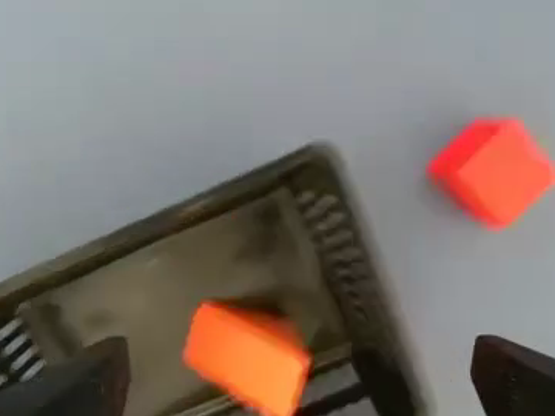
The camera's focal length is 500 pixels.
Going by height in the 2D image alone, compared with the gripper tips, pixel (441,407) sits lower.
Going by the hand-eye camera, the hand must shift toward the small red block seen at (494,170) up.
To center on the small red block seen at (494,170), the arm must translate right.
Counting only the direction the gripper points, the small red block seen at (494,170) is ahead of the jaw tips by 9.5 cm.
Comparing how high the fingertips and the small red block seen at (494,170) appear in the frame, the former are lower.
